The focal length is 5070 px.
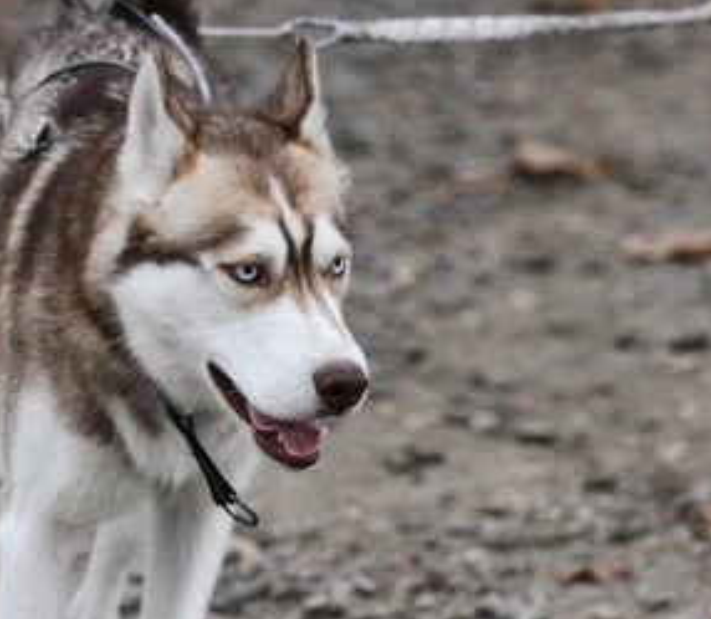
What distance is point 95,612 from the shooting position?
11179mm

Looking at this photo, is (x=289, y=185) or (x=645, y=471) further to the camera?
(x=645, y=471)

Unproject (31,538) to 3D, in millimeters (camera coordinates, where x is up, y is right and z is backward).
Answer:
(-437, -620, -9672)

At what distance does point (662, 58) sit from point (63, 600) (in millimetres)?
13389

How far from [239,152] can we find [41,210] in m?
0.99

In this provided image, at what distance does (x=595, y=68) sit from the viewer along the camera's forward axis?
2279cm

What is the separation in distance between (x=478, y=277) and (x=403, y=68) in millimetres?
4770

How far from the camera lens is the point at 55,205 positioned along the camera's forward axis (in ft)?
32.6

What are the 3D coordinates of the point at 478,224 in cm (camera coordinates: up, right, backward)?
(32, 47, -1941)

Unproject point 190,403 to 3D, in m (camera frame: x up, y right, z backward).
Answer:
(-0.17, -0.30, -9.29)

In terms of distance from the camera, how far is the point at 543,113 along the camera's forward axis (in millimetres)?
21768

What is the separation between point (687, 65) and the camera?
22770mm

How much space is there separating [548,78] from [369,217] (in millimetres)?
3397

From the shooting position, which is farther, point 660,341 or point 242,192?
point 660,341

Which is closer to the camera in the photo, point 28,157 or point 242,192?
point 242,192

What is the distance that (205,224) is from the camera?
8.95 metres

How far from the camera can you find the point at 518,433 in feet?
51.8

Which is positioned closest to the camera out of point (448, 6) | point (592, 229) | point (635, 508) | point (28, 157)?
point (28, 157)

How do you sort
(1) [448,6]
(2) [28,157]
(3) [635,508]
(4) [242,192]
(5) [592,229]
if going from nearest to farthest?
(4) [242,192] < (2) [28,157] < (3) [635,508] < (5) [592,229] < (1) [448,6]

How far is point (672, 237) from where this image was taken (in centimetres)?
1886

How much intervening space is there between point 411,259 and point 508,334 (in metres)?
1.31

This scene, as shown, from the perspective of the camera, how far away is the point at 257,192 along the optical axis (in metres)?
8.96

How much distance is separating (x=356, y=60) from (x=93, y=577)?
39.7 feet
